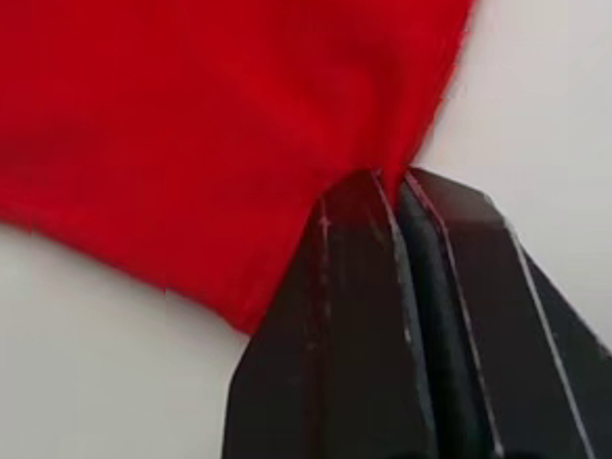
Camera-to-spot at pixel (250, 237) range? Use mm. 99 mm
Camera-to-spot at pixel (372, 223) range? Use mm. 75 mm
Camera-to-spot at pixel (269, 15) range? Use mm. 104 mm
